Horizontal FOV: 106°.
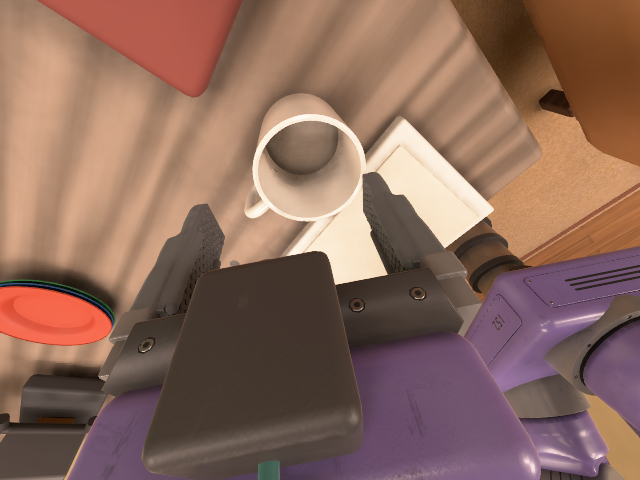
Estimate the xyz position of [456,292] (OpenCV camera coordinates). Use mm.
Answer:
(45, 17, 79)

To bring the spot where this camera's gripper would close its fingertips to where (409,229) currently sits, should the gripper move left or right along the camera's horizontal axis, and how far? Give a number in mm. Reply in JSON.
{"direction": "right", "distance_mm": 58}

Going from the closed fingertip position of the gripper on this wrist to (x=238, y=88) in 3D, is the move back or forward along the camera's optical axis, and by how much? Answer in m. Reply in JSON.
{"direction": "forward", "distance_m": 0.068}

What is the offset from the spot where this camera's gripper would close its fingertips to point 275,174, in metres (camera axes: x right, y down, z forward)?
(-0.027, -0.047, 0.094)

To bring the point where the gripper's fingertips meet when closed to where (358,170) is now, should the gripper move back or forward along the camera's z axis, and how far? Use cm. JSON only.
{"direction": "forward", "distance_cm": 4.7}

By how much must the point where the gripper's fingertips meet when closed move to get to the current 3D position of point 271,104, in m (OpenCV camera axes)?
(-0.028, -0.111, 0.080)

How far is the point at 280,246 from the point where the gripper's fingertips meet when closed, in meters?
0.21

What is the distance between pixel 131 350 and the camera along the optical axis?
0.224 ft

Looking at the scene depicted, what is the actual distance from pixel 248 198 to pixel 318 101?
112 millimetres

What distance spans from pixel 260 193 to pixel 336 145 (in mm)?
116

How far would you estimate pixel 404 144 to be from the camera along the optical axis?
0.26m

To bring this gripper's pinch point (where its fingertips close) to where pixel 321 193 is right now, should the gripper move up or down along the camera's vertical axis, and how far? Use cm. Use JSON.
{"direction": "up", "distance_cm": 2.6}

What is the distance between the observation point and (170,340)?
0.07m

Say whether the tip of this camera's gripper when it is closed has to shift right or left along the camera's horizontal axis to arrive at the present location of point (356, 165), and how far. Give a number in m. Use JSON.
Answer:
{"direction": "right", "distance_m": 0.051}

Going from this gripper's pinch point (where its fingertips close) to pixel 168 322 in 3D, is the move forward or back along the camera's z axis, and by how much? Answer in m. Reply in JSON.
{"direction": "back", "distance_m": 0.082}

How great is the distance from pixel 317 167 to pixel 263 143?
0.12 meters

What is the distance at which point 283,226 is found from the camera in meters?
0.33

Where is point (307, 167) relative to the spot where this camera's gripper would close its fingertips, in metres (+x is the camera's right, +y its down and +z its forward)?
(0.005, -0.062, 0.121)

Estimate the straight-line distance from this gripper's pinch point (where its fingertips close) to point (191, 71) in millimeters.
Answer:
135

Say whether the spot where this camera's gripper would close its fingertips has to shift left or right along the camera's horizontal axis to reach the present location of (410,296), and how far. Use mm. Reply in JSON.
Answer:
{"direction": "right", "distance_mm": 45}
